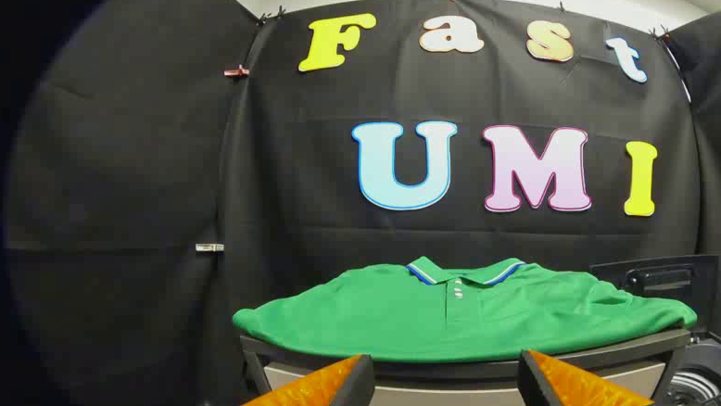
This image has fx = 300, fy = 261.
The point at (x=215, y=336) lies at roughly 944 mm from the camera.
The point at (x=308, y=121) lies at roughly 1001 mm from the camera.
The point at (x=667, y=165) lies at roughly 666 mm from the camera.
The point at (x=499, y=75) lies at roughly 866 mm from the camera.
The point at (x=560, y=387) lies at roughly 78 mm from the camera.
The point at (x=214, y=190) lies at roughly 1036 mm from the camera.
